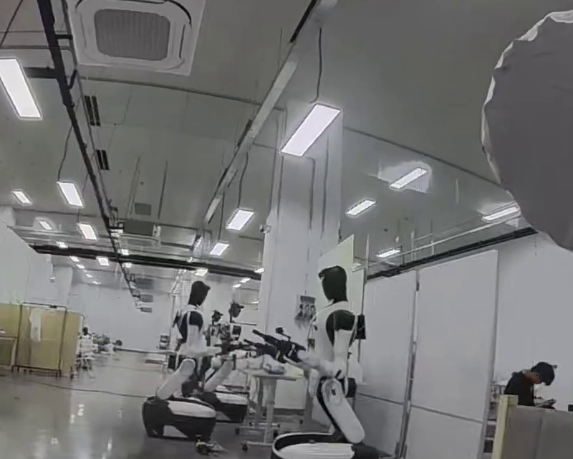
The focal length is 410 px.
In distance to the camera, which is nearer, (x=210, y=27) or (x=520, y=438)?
(x=520, y=438)

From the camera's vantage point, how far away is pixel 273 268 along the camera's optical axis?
20.238ft

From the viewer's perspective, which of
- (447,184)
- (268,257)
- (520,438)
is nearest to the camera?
(520,438)

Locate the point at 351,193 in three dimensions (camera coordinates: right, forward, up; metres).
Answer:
(1.422, 9.019, 0.810)

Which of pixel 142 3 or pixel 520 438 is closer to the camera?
pixel 520 438

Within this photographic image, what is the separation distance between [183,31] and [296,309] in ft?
13.78

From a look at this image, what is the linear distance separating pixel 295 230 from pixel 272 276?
825 millimetres

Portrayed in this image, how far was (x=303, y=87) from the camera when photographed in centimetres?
628.3

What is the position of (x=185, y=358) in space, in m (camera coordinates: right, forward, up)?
(-0.931, 3.541, -1.179)

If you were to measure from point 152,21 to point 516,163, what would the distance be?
8.764 ft

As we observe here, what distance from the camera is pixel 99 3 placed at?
2.59 metres

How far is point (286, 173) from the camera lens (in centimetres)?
664.4

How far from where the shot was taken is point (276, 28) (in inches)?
202.88

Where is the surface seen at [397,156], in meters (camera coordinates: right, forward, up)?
(2.181, 7.930, 1.493)

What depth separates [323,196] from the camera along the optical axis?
667.2 cm

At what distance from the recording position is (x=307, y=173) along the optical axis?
22.053 ft

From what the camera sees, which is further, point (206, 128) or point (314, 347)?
point (206, 128)

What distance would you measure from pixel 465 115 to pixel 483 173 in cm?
203.5

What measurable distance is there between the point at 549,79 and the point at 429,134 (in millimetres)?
6271

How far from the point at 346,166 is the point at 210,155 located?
2707mm

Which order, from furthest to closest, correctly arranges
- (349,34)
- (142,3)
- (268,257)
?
(268,257) → (349,34) → (142,3)

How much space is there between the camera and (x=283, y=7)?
15.694 ft

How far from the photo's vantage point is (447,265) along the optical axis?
3.24m
